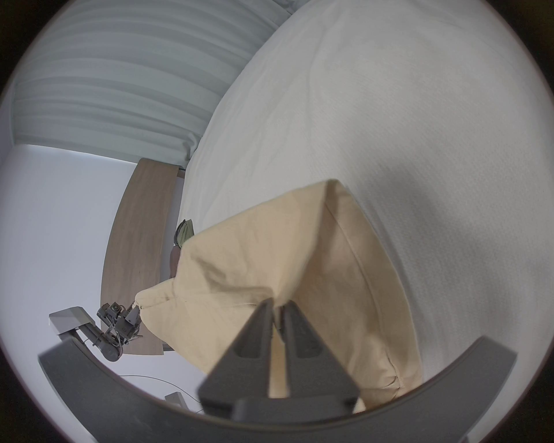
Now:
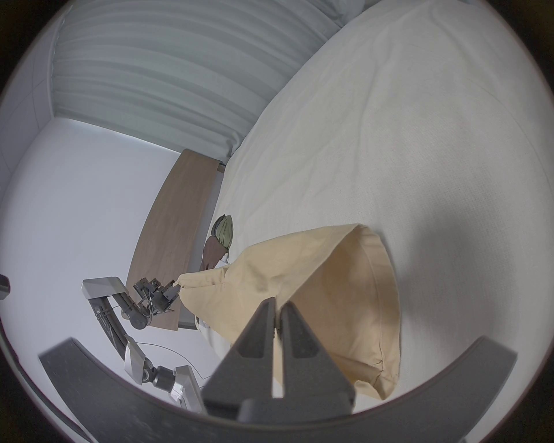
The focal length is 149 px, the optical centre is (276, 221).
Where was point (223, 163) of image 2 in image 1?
[183, 168]
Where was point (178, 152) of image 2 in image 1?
[135, 163]
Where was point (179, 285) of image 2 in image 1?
[138, 306]
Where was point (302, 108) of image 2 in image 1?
[251, 88]
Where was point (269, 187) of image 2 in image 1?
[221, 176]
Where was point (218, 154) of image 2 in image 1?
[176, 159]
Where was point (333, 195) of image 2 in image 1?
[285, 159]
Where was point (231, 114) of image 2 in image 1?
[185, 115]
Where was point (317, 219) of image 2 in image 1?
[271, 194]
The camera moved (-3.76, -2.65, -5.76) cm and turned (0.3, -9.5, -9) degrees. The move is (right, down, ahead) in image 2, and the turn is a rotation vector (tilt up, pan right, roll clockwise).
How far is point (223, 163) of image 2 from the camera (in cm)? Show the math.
Same point in image 1: (183, 168)
Lens distortion: too large to triangulate
Depth by eye ≈ 143.6 cm
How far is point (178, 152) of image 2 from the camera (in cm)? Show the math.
Same point in image 1: (135, 163)
Lens distortion: too large to triangulate
Depth by eye ≈ 127.0 cm
